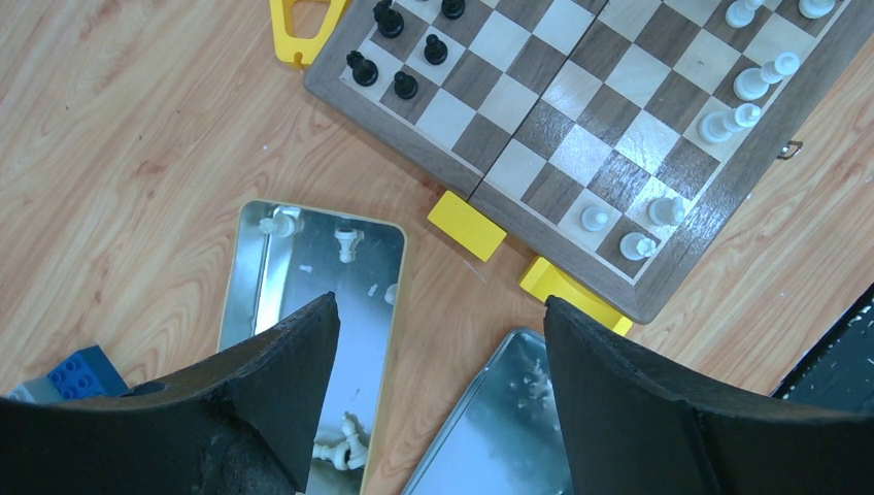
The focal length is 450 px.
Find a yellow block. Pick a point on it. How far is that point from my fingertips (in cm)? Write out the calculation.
Where the fingertips would meet: pixel (440, 304), depth ~ 14.9 cm
Yellow block: pixel (454, 216), depth ~ 30.1 cm
Forward = object depth - fingertip depth = 30.1 - 14.9 = 15.2 cm
Right of the fingertips ~ 0.7 cm
Down from the fingertips ~ -4.2 cm
Total distance = sqrt(forward**2 + right**2 + down**2) = sqrt(15.2**2 + 0.7**2 + (-4.2)**2) = 15.8 cm
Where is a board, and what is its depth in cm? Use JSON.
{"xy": [547, 121], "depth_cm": 29.0}
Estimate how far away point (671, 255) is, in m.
0.286
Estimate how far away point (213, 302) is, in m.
0.351
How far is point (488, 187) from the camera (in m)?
0.296
